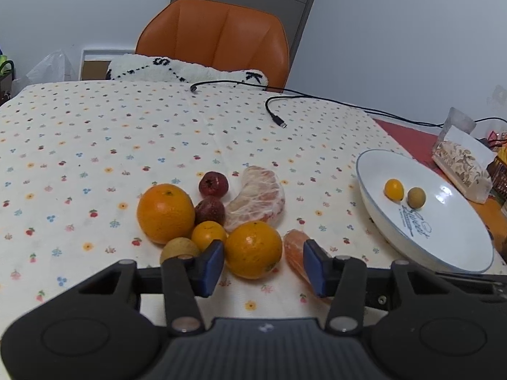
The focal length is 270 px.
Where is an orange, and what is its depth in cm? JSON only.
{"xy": [253, 248], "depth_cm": 16.2}
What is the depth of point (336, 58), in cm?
135.8
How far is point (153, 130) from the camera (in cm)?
29.4
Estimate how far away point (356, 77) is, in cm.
124.3
